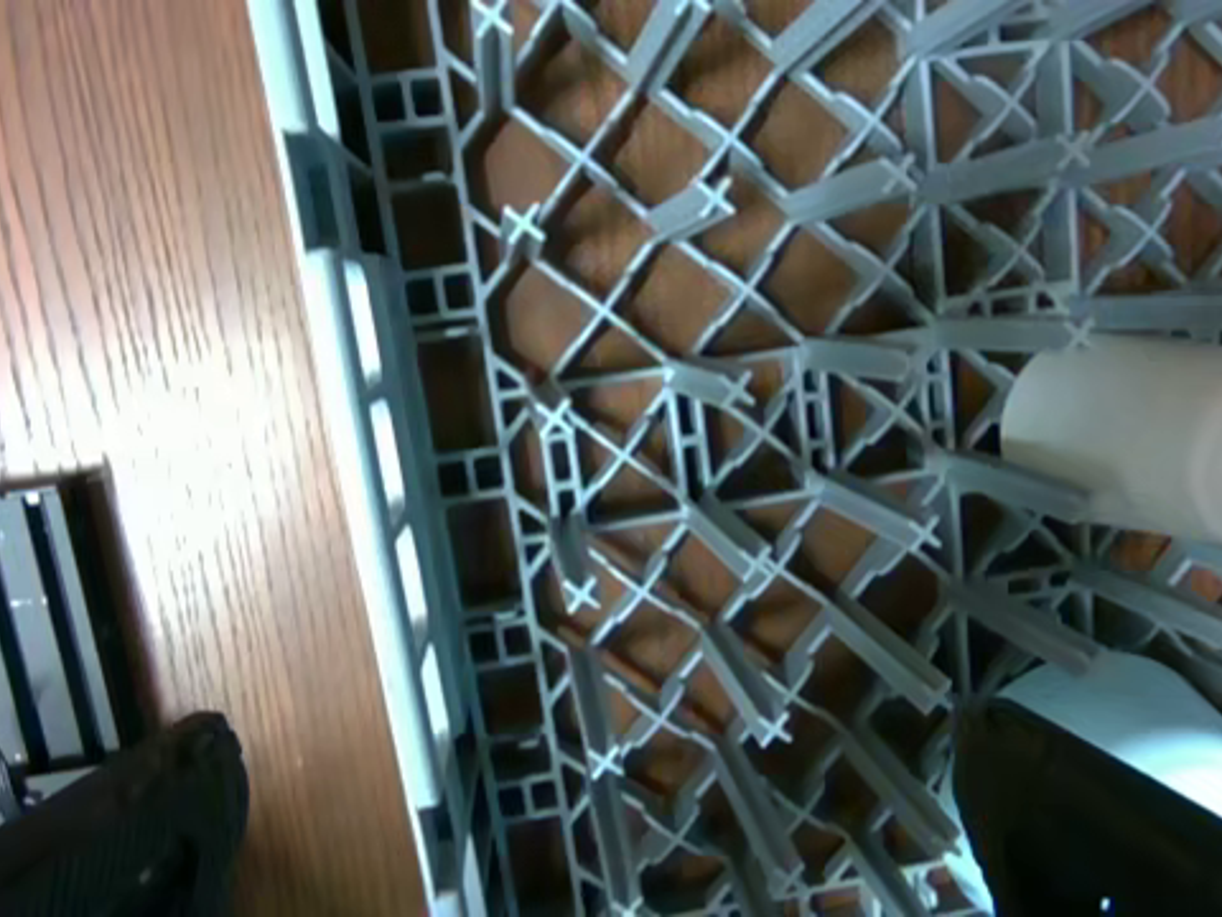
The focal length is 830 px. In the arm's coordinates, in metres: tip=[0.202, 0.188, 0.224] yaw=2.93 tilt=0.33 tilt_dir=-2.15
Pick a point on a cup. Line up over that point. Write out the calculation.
Cup: pixel (1192, 447)
Spot straight below the gripper: (513, 463)
Gap right in the image ≈ 0.198 m
Gap up in the image ≈ 0.018 m
Image right, in the arm's axes = (cos(yaw), sin(yaw)) = (cos(2.93), sin(2.93)) = (-0.978, 0.210)
Image up, in the arm's axes = (-sin(yaw), cos(yaw)) = (-0.210, -0.978)
Move = gap right × image right + gap up × image up = 0.198 × (-0.978, 0.210) + 0.018 × (-0.210, -0.978) = (-0.197, 0.024) m
New position = tip + move = (0.202, 0.188) + (-0.197, 0.024) = (0.005, 0.212) m
Length of the move = √((-0.197)² + 0.024²) = 0.198 m
Lined up already (within 0.02 m)? 0.198 ≥ 0.02, so no
